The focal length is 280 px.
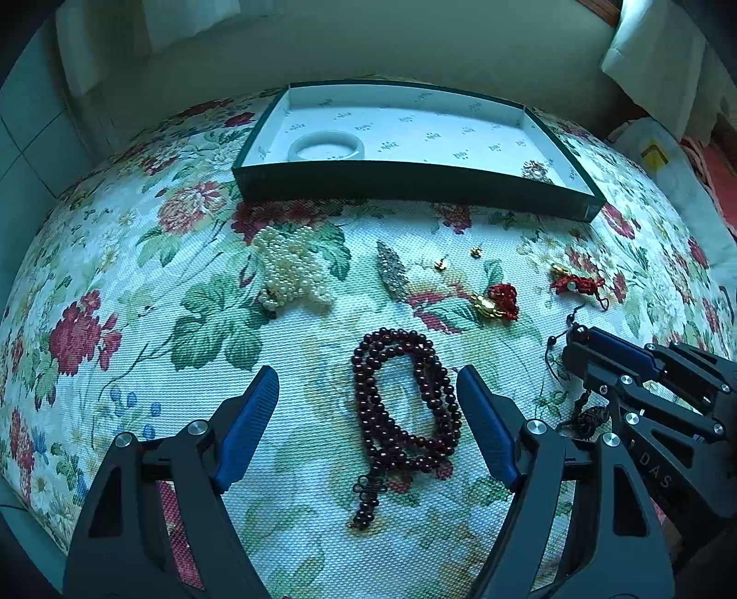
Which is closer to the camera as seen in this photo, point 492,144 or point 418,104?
point 492,144

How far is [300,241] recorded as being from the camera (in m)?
0.17

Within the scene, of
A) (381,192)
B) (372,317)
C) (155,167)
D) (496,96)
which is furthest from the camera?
(496,96)

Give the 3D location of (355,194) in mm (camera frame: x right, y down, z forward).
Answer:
(-9, -78, 207)

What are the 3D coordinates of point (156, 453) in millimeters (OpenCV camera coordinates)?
(-66, 49, 60)

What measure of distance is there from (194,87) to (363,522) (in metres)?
0.70

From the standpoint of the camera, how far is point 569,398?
0.14 metres

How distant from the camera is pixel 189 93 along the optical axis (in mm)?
388

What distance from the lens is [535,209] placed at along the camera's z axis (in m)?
0.21

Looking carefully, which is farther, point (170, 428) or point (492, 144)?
point (492, 144)

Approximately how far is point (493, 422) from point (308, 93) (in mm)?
393

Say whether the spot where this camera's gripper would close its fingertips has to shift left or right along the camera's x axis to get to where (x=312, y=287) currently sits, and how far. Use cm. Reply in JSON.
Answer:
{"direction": "left", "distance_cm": 3.1}

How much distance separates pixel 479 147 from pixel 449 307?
21.4 cm

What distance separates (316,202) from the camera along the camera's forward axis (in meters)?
0.21

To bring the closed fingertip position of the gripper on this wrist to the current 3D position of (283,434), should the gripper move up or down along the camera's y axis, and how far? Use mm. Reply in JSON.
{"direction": "down", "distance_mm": 34}

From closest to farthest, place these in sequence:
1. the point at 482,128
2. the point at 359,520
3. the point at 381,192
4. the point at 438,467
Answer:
1. the point at 359,520
2. the point at 438,467
3. the point at 381,192
4. the point at 482,128

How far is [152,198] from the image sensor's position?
21.6 centimetres

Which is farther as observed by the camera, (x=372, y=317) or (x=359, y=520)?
(x=372, y=317)

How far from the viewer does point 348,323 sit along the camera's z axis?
15.9cm

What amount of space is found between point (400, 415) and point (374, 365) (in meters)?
0.03

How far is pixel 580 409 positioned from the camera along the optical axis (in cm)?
13.0

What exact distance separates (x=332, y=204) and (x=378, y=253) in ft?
0.20

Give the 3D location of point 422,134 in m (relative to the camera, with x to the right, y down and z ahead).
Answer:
(0.059, -0.180, 0.273)

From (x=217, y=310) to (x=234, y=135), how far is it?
0.793ft

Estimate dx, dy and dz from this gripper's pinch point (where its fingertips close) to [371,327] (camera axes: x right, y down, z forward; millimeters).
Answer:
(2, -18, 28)

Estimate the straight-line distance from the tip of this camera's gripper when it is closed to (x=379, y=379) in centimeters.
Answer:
1.6

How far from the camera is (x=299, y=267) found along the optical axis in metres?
0.16
